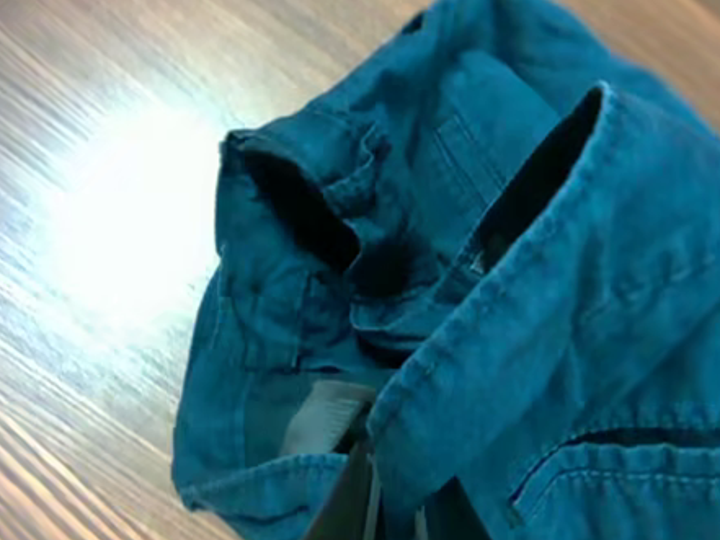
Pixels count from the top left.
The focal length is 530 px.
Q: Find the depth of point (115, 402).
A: 25.0 cm.
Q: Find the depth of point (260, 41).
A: 31.8 cm.
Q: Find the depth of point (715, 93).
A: 36.8 cm.
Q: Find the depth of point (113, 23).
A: 30.6 cm.
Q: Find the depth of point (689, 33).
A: 38.1 cm.
